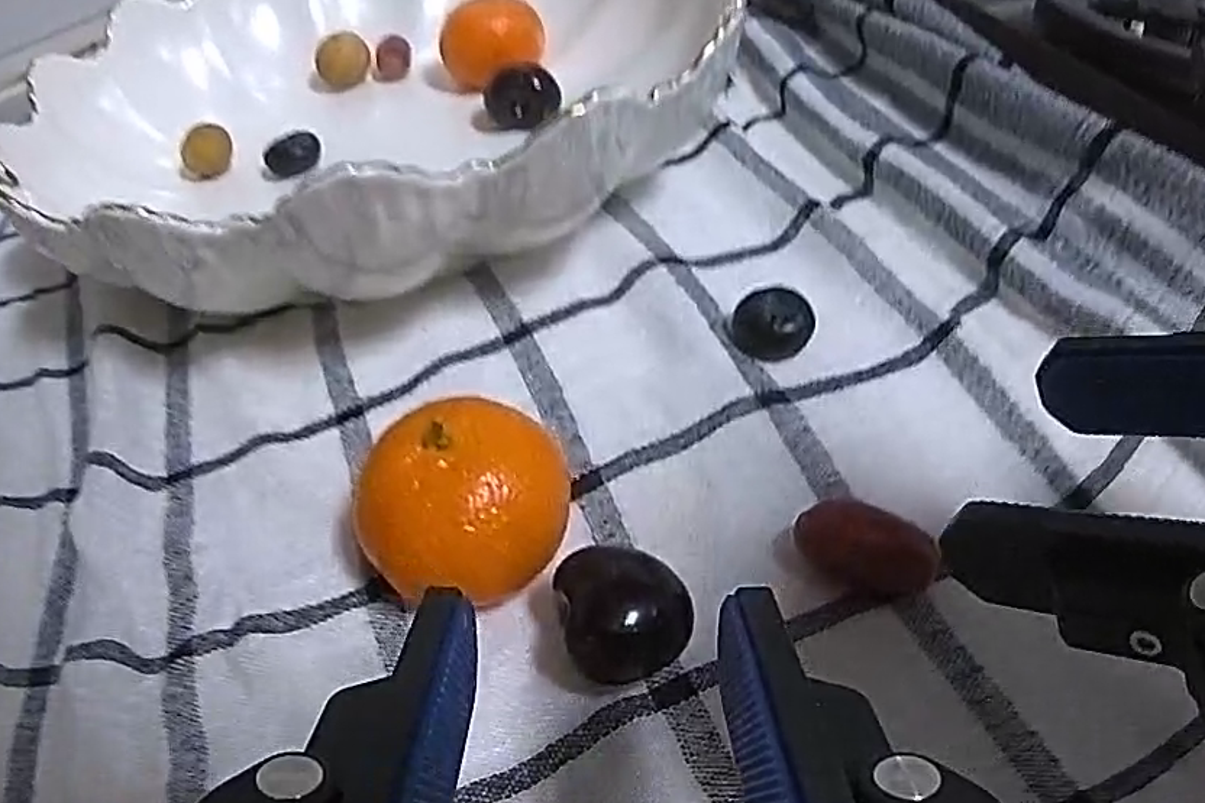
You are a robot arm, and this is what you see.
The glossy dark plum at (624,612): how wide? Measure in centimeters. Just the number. 2.6
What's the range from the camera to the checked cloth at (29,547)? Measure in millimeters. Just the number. 214
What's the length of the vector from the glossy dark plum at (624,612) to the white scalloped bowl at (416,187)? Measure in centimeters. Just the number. 10.8
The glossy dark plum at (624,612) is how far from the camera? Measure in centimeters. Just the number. 16.7
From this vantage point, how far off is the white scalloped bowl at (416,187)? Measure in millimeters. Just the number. 204
